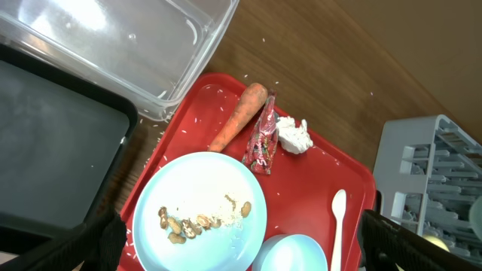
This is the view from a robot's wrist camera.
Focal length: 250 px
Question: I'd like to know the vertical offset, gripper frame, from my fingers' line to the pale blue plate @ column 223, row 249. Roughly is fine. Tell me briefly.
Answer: Around 23 cm down, I think.

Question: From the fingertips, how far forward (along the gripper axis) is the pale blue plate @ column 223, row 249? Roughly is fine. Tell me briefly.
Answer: Estimated 17 cm.

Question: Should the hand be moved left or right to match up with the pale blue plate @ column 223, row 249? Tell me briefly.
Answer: Should be left.

